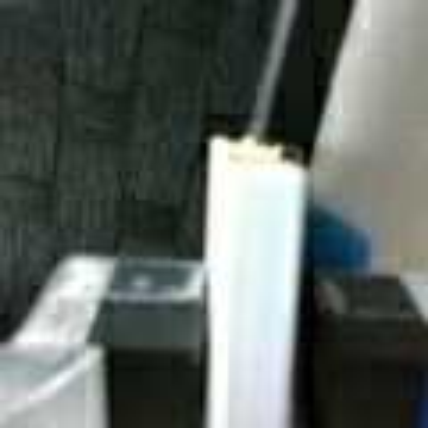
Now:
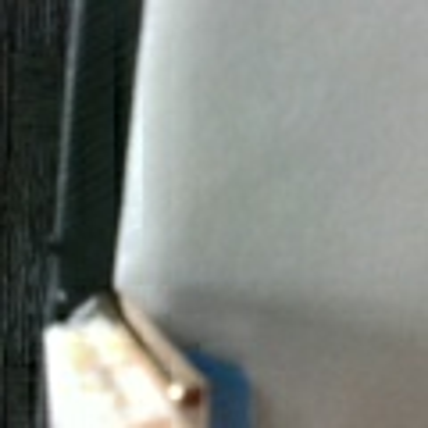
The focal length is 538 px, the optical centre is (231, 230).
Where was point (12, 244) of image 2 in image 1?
[135, 110]
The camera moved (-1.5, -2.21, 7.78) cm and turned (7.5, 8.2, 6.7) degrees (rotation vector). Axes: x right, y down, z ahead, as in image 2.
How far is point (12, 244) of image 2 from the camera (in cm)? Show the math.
Match in image 1: (135, 110)
Lens distortion: small
Corrected for the turn = (135, 110) rotated by (-7.5, -8.2, -6.7) degrees = (46, 196)
Parallax in y = 196 - 244 = -48 px
Pixels from centre = 196 - 230 = -34 px
Depth = (focal length · move down - pixels from centre · move ahead) / parallax = (538 · (-2.21) - (-34) · 7.78) / (-48) = (-1188.98 - (-264.52)) / (-48) = -924.46 / (-48) = 19.3 cm
